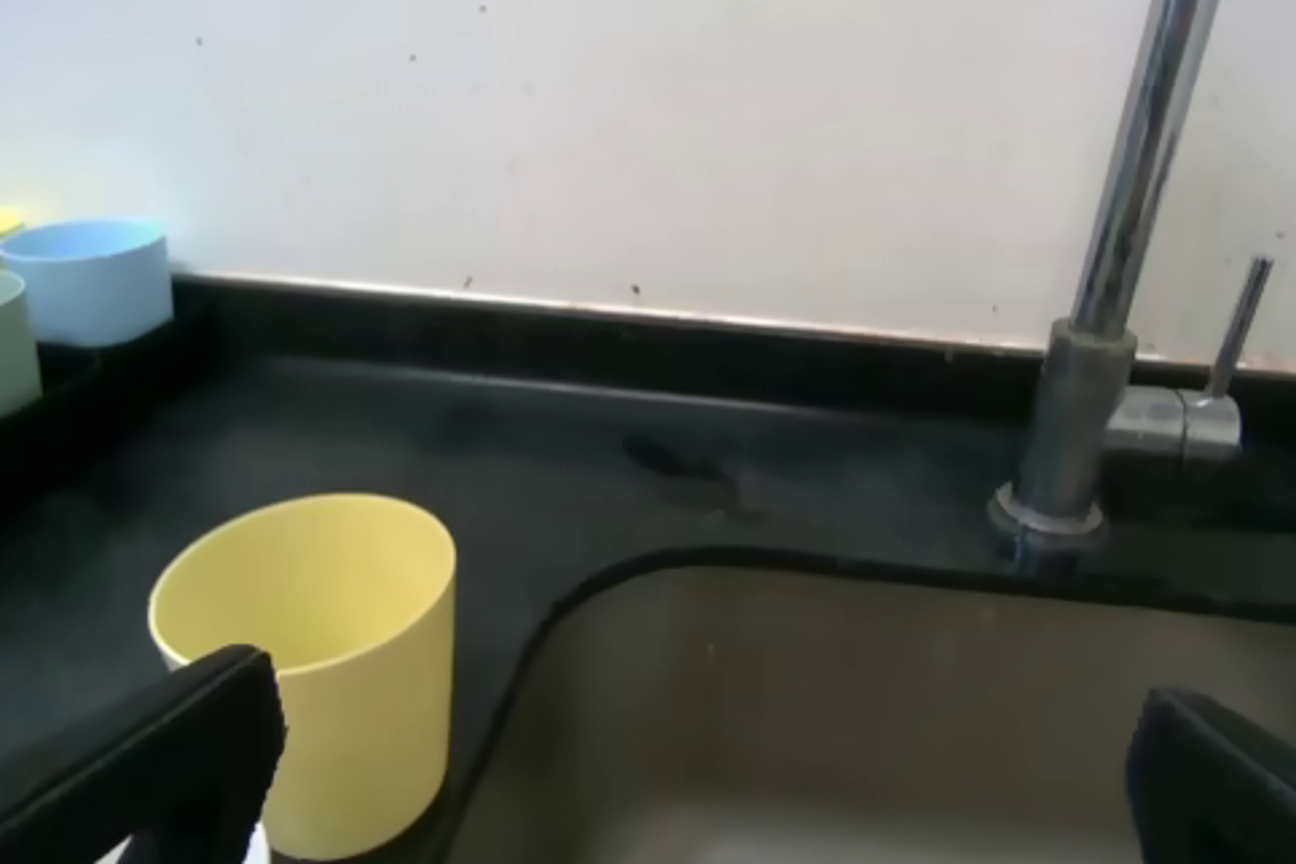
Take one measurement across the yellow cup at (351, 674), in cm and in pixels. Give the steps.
True size ≈ 10.2 cm
Edges: (257, 511), (427, 804)
Size in the image = √((427 − 257)² + (804 − 511)²) = 339 px
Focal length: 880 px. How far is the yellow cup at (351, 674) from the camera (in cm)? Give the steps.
Distance = focal length × true size / size in the image = 880 × 10.2 / 339 = 26.5 cm
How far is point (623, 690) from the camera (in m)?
0.371
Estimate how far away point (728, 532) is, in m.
0.410
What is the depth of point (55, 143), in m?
0.511
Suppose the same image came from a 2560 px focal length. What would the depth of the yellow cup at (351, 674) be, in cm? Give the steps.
Distance = focal length × true size / size in the image = 2560 × 10.2 / 339 = 77.0 cm
